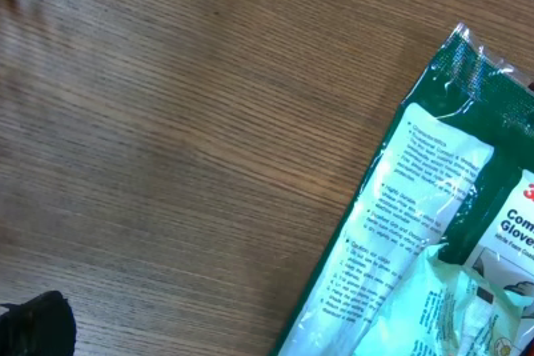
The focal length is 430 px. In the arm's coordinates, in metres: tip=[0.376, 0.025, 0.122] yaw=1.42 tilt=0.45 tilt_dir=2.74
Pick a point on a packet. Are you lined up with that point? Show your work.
Packet: at (432, 352)
Where the gripper would land: (286, 219)
Offset right in the image ≈ 0.066 m
Offset up in the image ≈ -0.055 m
Image right, in the arm's axes = (cos(yaw), sin(yaw)) = (cos(1.42), sin(1.42)) = (0.150, 0.989)
Image up, in the arm's axes = (-sin(yaw), cos(yaw)) = (-0.989, 0.150)
Move = offset right * image right + offset up * image up = 0.066 * (0.150, 0.989) + (-0.055) * (-0.989, 0.150) = (0.064, 0.057) m
Goal = tip + move = (0.376, 0.025) + (0.064, 0.057) = (0.440, 0.082) m
Distance to move = sqrt(0.064^2 + 0.057^2) = 0.086 m
Lined up (within 0.02 m)? 0.086 >= 0.02, so no
